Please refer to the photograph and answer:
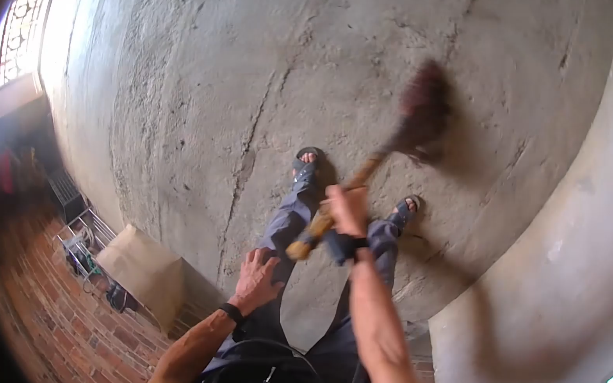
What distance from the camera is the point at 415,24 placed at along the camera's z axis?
0.60m

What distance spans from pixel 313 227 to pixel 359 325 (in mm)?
216

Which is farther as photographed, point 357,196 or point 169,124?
point 169,124

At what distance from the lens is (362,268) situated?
0.40m

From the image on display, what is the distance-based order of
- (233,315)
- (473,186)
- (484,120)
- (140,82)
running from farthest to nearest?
(140,82), (473,186), (484,120), (233,315)

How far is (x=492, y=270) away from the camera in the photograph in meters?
0.96

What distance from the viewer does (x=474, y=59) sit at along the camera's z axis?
1.959 ft

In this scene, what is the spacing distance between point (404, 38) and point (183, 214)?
4.577 feet

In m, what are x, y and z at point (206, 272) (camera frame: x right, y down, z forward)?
(-0.696, 0.556, 1.484)

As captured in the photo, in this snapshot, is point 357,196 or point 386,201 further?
point 386,201

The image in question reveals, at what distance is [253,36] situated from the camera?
744 mm

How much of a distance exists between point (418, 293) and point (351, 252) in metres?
1.03

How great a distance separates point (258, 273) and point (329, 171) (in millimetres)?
526

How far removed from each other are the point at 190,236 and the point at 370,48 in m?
1.38

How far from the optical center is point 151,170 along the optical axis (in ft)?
3.85

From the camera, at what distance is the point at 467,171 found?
80.5cm

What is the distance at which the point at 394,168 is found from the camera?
885 mm

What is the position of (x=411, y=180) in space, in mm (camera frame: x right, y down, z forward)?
(414, -42, 888)

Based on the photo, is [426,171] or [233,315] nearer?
[233,315]

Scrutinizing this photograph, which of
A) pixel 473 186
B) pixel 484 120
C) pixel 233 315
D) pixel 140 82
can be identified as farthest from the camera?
pixel 140 82

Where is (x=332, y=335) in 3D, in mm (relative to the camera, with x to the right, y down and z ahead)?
(55, 357, 516)

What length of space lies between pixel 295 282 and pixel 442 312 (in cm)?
95.7

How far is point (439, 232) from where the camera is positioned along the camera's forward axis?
0.97 metres
